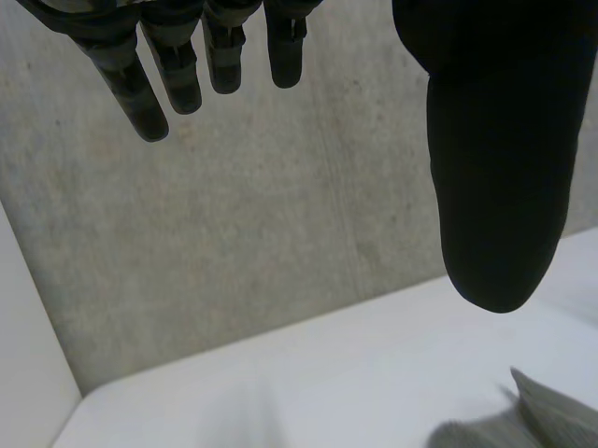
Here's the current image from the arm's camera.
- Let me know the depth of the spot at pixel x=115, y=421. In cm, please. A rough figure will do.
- ~57 centimetres.
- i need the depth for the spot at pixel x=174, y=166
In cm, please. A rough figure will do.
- ~65 centimetres.
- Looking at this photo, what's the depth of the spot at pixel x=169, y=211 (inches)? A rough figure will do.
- ~26 inches.
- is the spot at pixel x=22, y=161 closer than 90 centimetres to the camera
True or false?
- True.
